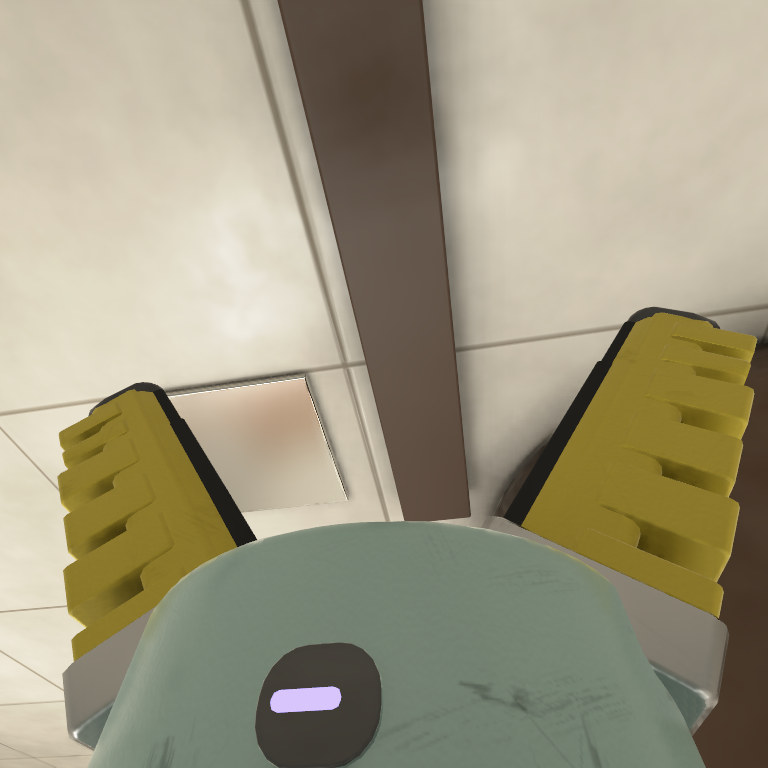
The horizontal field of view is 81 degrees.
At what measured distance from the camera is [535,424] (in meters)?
0.368

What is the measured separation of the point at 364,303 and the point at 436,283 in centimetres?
4.5

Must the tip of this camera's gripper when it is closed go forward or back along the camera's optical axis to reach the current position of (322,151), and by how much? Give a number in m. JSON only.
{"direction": "forward", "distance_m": 0.100}

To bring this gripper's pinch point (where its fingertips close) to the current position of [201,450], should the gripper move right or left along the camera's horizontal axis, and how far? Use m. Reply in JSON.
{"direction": "left", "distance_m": 0.039}

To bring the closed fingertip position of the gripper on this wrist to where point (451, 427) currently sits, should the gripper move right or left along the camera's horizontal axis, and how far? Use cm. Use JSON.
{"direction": "right", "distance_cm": 4.9}

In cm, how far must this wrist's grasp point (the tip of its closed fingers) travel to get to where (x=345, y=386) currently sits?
22.9

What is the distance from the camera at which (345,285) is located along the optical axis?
0.294m

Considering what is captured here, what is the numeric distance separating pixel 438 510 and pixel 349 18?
339 mm

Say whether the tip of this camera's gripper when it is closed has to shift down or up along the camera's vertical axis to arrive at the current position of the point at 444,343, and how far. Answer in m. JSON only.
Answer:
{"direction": "up", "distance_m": 0.029}

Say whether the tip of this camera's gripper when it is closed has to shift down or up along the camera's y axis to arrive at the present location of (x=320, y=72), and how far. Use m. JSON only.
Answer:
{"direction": "up", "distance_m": 0.143}

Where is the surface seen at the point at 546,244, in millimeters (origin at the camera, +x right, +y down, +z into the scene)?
(101, -87, 276)

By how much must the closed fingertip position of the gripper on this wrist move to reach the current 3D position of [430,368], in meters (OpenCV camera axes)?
(0.030, -0.013, 0.179)

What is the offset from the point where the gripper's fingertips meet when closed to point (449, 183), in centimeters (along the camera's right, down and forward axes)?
(3.6, -11.8, 13.7)

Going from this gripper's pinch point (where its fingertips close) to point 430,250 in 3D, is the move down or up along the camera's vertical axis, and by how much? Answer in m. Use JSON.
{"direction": "up", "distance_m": 0.077}

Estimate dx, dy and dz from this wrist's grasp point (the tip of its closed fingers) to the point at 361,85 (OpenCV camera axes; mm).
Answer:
(-12, -139, 84)

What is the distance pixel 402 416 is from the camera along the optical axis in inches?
12.73

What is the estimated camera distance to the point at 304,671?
3.5 centimetres

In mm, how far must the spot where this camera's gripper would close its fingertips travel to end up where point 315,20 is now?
175

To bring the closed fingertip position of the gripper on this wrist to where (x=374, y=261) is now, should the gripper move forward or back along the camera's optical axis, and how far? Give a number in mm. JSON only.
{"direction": "forward", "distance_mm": 134}
